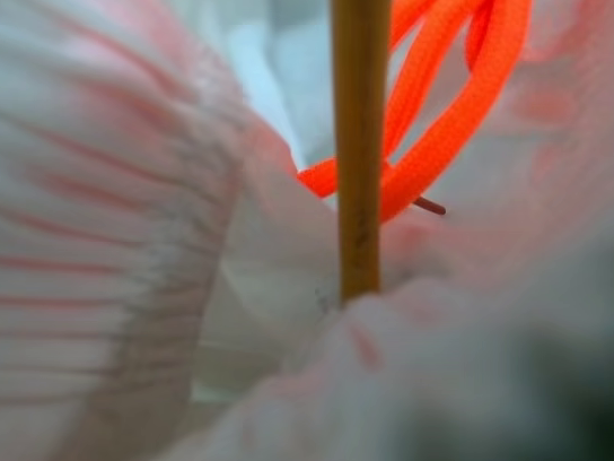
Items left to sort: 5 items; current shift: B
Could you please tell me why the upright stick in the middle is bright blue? The stick is not blue; it is a brownish-yellow colour.
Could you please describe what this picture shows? It is a close-up of a bright orange cord looped behind an upright brownish-yellow stick, surrounded by blurry, crinkled whitish material with reddish tints.
How far is the orange drawstring located at (467, 111) from where the picture was taken, in centimeters? Digits only. 11.5
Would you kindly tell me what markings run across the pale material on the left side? It has reddish lines or creases running across it.
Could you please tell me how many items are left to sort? There are 5 items left to sort.
Depth estimate for pixel (87, 448), please. [centimeters] Digits only. 8.7
